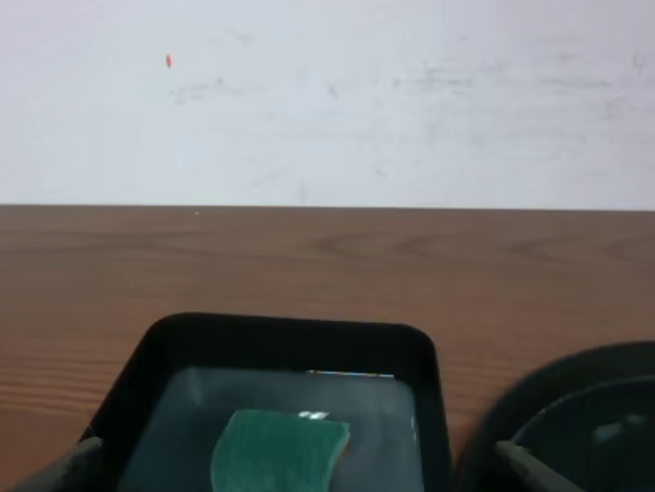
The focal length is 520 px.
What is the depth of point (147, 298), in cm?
45.5
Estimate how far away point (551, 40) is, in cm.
50.1
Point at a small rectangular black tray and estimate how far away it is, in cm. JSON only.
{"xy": [144, 364], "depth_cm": 32.9}
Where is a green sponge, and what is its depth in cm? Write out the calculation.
Position in the image: (280, 473)
Endpoints: (212, 489), (328, 489)
Size in pixels = 328 − 212 = 116 px
Actual size ≈ 5.7 cm
Depth = focal length × actual size / size in pixels = 520 × 5.7 / 116 = 25.6 cm
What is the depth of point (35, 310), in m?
0.443
